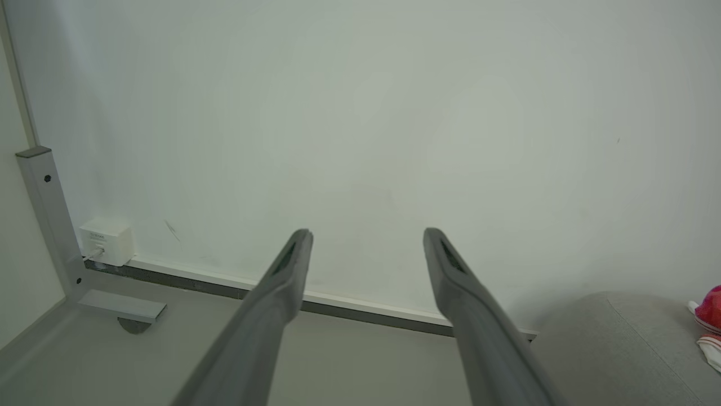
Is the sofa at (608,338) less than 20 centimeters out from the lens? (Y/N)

N

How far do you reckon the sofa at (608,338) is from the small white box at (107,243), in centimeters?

The distance is about 103.8 centimeters.

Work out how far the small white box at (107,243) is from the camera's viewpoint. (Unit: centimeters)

60.0 centimeters or so.

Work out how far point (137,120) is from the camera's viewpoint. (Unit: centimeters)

Looks like 52.0 centimeters.

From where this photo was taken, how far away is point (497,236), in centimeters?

Depth: 62.2 centimeters.

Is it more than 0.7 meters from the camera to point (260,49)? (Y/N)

N

